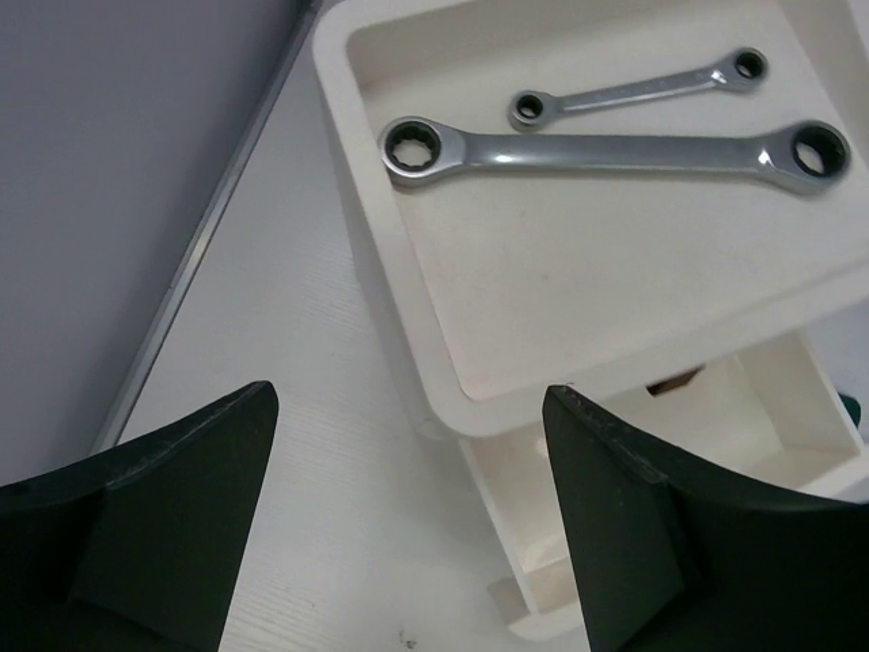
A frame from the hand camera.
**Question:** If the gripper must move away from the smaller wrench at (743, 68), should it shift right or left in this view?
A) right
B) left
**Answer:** B) left

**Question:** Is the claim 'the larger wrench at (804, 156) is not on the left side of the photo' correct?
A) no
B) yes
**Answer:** B) yes

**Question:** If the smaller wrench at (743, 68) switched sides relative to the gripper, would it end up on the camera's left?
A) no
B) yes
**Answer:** B) yes

